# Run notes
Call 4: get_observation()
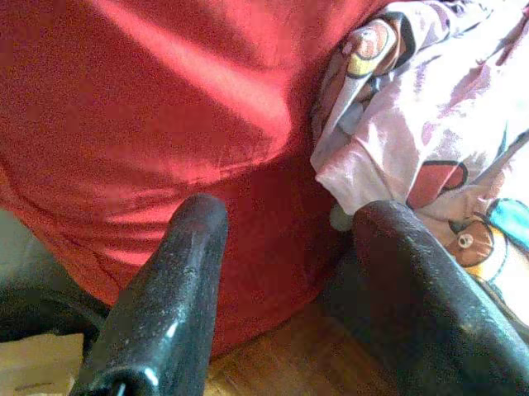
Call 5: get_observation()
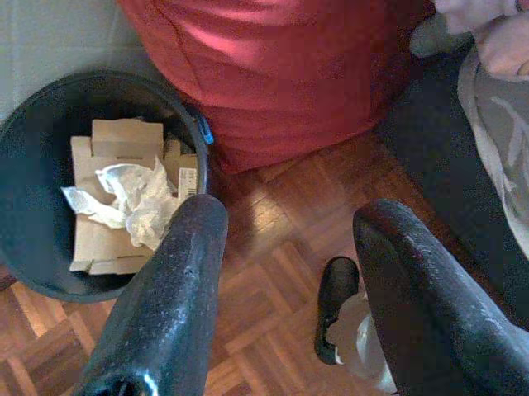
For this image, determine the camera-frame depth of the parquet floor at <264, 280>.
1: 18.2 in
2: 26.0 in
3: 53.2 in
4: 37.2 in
2
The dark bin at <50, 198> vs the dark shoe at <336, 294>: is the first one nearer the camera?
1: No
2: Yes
2
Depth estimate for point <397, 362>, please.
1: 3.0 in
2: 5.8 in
1
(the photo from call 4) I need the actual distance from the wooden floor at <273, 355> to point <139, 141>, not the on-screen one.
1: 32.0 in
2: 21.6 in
2
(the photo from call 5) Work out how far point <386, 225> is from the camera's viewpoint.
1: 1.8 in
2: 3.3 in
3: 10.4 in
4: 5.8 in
2
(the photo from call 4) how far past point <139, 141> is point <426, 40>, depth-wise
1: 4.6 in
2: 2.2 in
1
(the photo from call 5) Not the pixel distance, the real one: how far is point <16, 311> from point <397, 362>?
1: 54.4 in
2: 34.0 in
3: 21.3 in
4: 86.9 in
2
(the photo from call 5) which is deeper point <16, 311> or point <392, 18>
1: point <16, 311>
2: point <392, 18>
1
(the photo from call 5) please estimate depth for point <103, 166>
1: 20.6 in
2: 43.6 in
1
